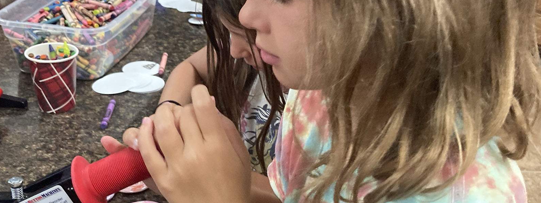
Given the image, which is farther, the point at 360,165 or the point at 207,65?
the point at 207,65

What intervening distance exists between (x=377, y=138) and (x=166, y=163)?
20cm

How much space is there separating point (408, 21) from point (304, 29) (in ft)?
0.30

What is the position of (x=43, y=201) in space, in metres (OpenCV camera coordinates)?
(-0.20, 0.09, 0.54)

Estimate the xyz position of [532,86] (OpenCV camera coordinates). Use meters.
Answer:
(0.26, -0.01, 0.62)

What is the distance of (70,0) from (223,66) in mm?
487

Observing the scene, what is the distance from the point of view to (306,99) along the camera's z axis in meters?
0.78

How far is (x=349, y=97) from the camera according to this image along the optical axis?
0.55m

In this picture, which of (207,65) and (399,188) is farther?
(207,65)

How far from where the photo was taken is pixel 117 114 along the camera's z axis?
1.00 metres

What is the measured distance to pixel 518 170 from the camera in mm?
604

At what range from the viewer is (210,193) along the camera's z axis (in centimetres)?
60

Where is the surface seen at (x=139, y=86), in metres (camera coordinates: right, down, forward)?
(-0.24, -0.03, 1.11)

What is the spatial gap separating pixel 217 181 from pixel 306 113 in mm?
205

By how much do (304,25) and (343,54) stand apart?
0.04 metres

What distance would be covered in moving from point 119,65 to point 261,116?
0.31 m

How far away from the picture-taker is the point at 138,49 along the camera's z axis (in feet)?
4.21

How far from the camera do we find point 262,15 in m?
0.56

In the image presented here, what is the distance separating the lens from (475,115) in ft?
1.78

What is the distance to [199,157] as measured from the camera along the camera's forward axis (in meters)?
0.59

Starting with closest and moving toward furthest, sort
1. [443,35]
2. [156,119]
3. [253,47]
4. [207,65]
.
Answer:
[443,35]
[156,119]
[253,47]
[207,65]

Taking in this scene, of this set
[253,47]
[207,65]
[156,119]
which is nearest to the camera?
[156,119]

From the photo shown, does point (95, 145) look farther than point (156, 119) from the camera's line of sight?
Yes
